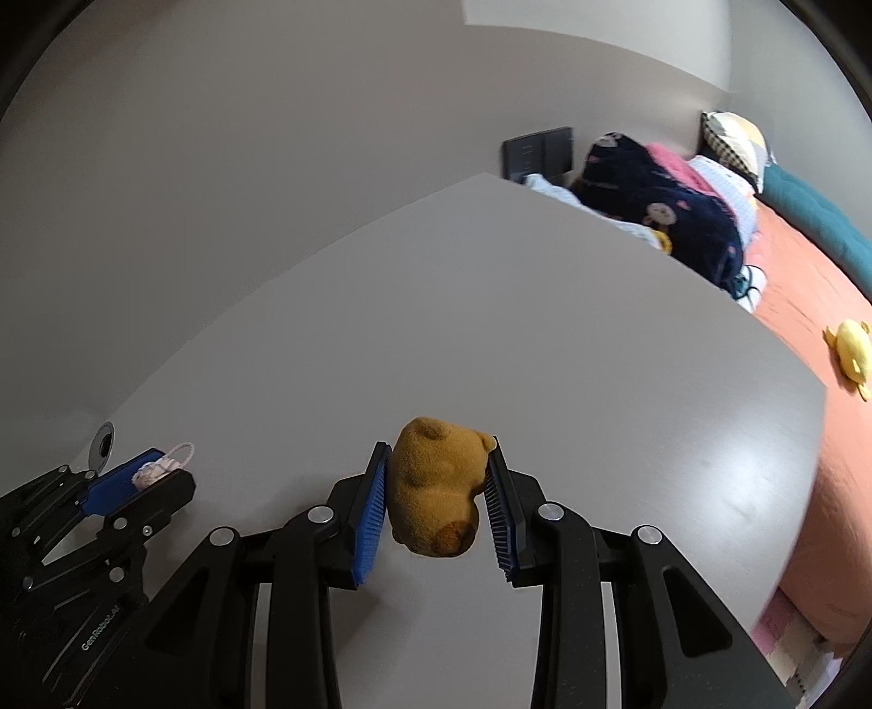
Input: gripper aperture needed for the yellow plush toy located at (x=437, y=463) in centimeters?
Output: 2.7cm.
Input: From where this photo was taken, how far away is the yellow plush toy located at (x=437, y=463)?
[1] 5.1cm
[2] 9.5cm
Output: 2
